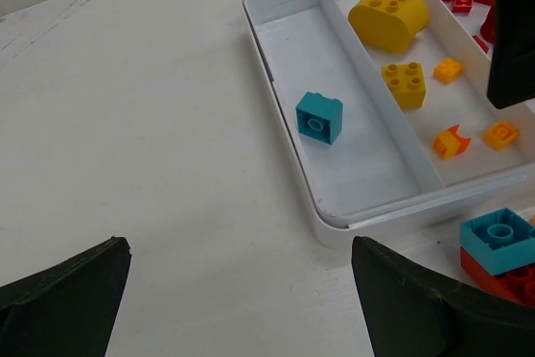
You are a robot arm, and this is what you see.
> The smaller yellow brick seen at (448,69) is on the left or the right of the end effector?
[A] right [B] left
[A]
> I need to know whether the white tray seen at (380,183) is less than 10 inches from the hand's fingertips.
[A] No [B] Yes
[B]
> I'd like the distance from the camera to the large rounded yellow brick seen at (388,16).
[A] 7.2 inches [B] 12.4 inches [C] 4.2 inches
[B]
